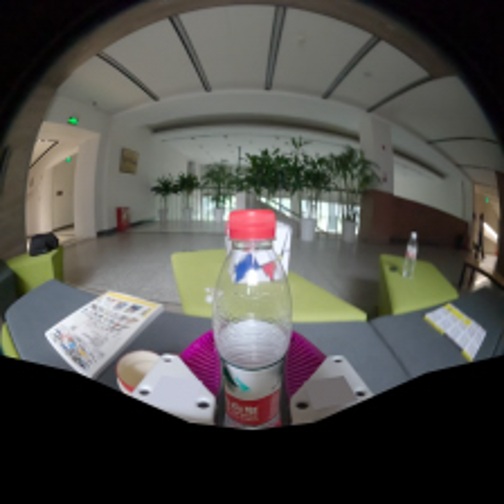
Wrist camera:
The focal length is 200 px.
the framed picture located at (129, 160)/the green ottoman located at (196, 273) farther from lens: framed picture
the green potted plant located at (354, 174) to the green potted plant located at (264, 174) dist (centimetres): 185.9
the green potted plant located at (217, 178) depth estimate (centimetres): 550.6
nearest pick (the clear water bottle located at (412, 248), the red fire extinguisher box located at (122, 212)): clear water bottle
